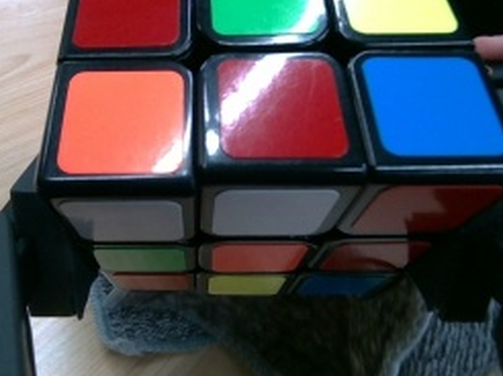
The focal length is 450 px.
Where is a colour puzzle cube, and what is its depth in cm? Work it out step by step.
Pixel: (277, 142)
Edge pixels: (54, 95), (493, 95)
Size in pixels = 493 - 54 = 439 px
True size ≈ 6.5 cm
Distance from the camera = focal length · true size / size in pixels = 450 · 6.5 / 439 = 6.7 cm
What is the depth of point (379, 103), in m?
0.064
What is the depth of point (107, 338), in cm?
17.1
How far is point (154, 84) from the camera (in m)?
0.068
